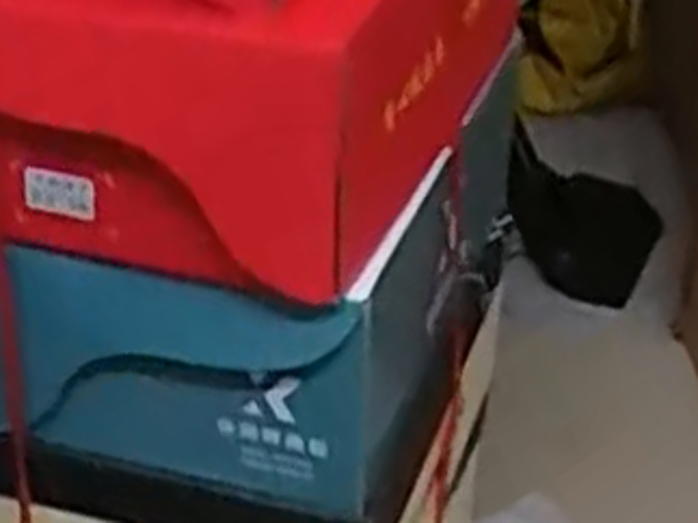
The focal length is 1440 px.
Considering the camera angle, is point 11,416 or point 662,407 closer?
point 11,416

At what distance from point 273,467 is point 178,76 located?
0.191 meters

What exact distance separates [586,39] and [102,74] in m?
1.564

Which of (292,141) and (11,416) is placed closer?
(292,141)

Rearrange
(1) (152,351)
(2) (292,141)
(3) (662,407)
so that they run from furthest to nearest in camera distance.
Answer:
(3) (662,407) → (1) (152,351) → (2) (292,141)

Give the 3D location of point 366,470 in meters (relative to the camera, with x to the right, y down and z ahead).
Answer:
(0.007, 0.093, 0.642)

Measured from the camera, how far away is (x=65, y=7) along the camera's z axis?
1.922ft

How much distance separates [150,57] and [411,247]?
160mm

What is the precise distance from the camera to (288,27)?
1.768ft

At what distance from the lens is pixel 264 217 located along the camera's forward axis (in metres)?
0.592

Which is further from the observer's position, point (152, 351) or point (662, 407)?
point (662, 407)

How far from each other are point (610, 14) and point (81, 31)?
5.096ft

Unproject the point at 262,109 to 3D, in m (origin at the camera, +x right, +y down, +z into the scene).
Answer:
(-0.033, -0.058, 0.552)

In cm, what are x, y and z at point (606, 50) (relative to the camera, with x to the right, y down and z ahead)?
(35.9, -29.6, 207.0)

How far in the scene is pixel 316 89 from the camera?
0.544 m

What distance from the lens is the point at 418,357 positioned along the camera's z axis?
0.684 metres

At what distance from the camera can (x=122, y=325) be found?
634mm

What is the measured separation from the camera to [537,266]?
187.4 cm

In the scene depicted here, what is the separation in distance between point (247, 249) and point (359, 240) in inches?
1.99

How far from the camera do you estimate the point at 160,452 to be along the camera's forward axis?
2.199ft

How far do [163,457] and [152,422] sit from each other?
0.019 metres

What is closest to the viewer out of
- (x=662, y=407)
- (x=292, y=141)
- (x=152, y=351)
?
(x=292, y=141)

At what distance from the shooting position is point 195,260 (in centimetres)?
60.2
